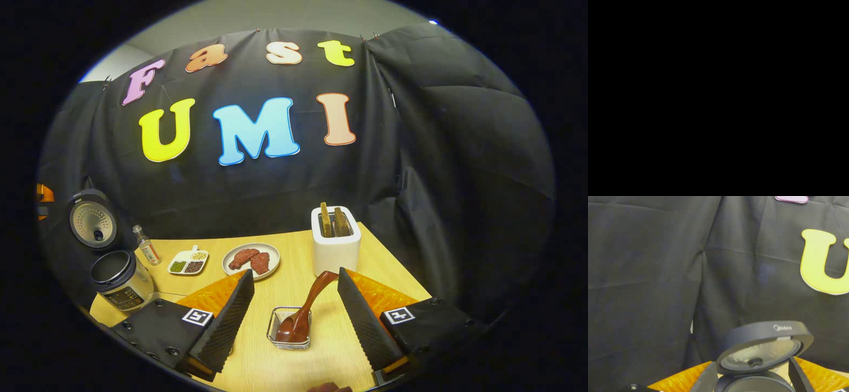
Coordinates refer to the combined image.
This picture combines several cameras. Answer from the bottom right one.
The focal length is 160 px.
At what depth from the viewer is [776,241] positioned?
2.292 feet

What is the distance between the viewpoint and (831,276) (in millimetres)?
563

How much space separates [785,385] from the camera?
0.351 meters

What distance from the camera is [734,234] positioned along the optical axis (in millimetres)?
817

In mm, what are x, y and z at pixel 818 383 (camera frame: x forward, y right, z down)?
(76, 67, 76)

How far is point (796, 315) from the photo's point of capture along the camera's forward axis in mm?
694

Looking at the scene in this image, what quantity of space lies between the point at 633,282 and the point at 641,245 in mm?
199

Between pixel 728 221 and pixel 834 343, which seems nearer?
pixel 834 343

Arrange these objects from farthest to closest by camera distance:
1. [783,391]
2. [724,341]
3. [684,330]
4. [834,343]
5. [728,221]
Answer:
[684,330]
[728,221]
[834,343]
[783,391]
[724,341]

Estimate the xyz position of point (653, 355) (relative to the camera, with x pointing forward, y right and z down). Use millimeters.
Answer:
(812, -418, 416)

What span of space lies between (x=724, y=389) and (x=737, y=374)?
0.072 meters

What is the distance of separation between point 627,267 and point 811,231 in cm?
90.7

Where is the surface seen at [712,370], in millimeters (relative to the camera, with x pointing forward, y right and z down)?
(133, -10, 85)

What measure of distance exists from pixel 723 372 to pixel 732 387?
6.5cm

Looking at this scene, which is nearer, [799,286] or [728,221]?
[799,286]

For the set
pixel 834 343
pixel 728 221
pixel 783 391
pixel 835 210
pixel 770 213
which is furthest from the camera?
pixel 728 221

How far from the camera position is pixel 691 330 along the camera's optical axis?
1.051 metres

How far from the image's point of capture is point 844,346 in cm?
55.2

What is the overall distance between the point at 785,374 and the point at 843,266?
0.647 meters

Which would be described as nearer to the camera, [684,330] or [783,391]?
[783,391]

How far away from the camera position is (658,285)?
0.771m

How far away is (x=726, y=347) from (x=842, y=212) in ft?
2.765

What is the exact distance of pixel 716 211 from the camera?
2.837 feet
